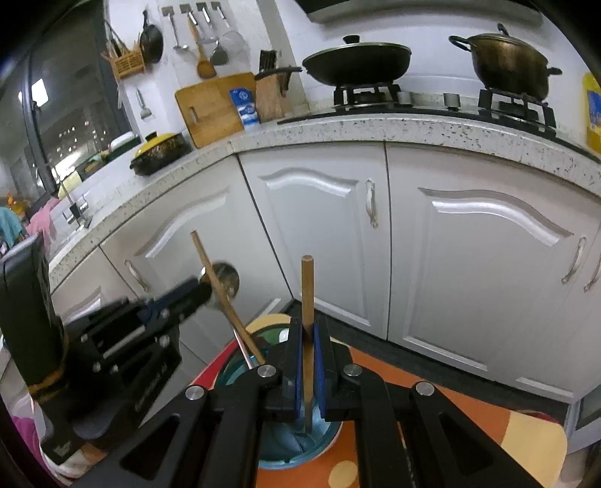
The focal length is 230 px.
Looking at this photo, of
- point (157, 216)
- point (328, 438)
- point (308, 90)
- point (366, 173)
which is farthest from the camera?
point (308, 90)

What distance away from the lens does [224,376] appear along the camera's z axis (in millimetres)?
192

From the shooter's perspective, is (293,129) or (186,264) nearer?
(293,129)

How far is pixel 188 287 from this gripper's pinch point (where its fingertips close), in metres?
0.100

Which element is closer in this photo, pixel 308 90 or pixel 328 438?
pixel 328 438

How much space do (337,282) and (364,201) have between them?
0.337 m

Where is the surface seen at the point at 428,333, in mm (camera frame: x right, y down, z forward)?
(375, 200, 600)

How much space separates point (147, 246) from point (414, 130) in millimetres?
633

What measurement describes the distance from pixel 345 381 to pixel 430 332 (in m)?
0.645

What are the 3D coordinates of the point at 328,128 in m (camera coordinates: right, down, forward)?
(0.048, -0.256, 0.374)

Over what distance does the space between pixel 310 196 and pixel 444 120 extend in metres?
0.369

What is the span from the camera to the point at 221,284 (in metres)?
0.178

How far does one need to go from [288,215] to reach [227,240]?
20.7 cm

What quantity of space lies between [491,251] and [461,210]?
103mm

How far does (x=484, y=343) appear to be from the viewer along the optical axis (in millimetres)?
458

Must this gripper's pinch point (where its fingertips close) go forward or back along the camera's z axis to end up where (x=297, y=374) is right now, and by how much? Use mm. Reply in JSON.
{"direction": "back", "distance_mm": 49}

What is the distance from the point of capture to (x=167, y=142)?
26.84 inches

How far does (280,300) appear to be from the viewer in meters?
0.984

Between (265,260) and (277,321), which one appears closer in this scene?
(277,321)

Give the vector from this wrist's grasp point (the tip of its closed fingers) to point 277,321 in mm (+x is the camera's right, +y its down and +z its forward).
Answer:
(-43, 58, 258)

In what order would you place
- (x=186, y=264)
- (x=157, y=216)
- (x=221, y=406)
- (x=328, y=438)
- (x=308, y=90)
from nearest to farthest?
(x=221, y=406) < (x=328, y=438) < (x=157, y=216) < (x=186, y=264) < (x=308, y=90)

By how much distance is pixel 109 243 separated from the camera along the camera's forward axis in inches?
16.36

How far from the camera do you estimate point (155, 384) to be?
0.092 m

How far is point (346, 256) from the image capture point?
625 millimetres

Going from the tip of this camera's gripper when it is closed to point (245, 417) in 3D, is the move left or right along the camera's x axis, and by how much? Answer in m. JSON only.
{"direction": "left", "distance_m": 0.018}

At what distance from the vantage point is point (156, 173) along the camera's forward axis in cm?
71.4

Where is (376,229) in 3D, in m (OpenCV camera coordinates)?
(0.165, -0.081, 0.496)
